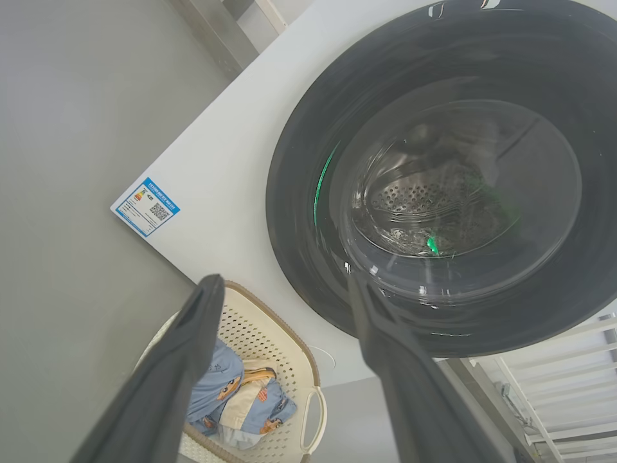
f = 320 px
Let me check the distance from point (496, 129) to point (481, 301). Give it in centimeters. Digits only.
25.4
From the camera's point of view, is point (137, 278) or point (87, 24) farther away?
point (87, 24)
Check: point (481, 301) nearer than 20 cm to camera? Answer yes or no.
no
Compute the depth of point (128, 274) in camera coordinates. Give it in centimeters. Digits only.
51.3
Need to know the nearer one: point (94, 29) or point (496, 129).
point (496, 129)
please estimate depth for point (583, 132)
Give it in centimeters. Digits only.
33.0
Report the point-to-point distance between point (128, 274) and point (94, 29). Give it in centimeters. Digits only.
58.9
